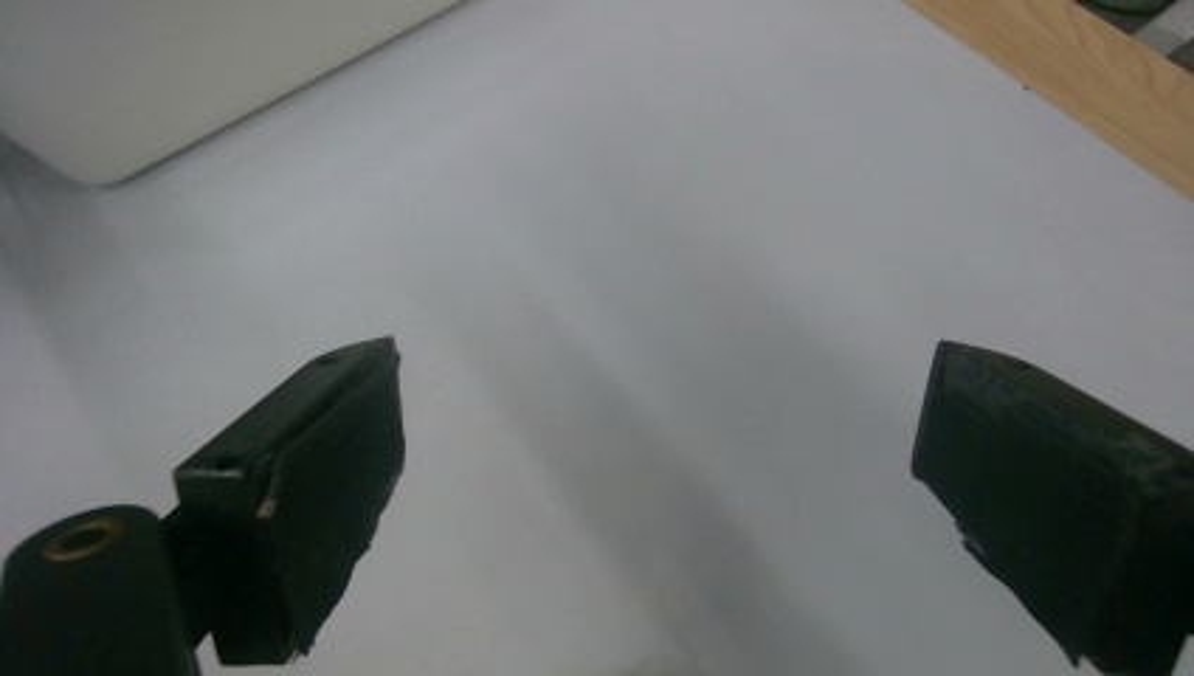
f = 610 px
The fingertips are 11.9 centimetres off the work surface.
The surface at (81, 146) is 2.9 centimetres above the work surface.
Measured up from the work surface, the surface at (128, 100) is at 3.9 centimetres.
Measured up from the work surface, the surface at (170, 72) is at 4.2 centimetres.
